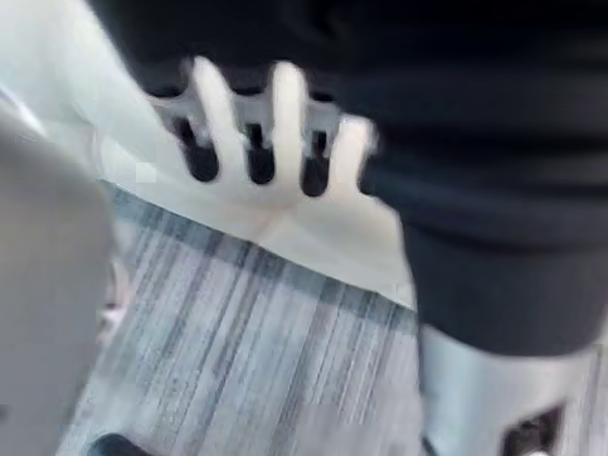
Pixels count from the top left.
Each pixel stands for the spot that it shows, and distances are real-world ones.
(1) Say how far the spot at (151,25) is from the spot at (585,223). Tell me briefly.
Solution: roughly 11.1cm
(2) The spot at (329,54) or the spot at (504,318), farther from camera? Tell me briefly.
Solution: The farther one is the spot at (504,318).
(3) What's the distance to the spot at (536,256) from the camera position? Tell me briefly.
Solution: I'd say 9.4cm.
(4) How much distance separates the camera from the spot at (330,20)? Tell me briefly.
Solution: About 8.2cm from the camera.
